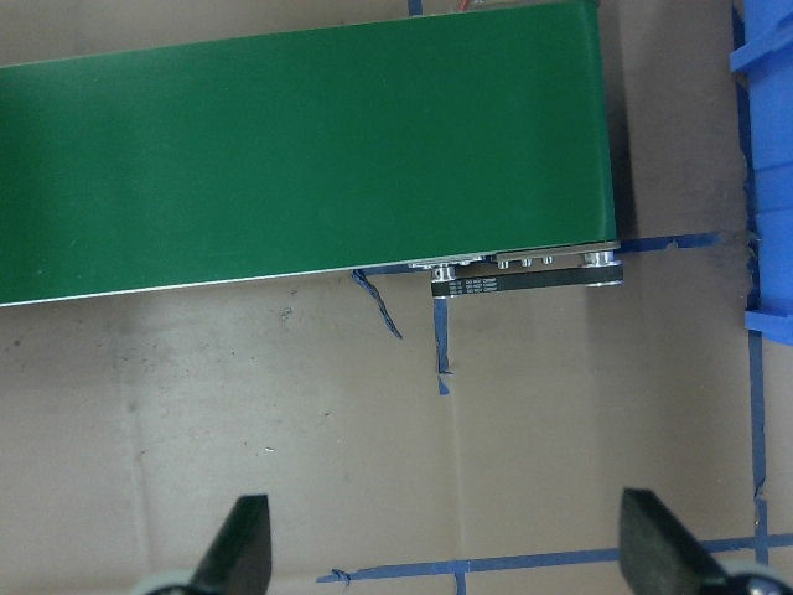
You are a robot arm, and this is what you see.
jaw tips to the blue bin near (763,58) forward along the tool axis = 24 centimetres
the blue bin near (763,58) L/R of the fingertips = right
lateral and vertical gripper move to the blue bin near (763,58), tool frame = right by 23 centimetres and up by 20 centimetres
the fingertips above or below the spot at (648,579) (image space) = above
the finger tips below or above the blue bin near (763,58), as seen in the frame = below
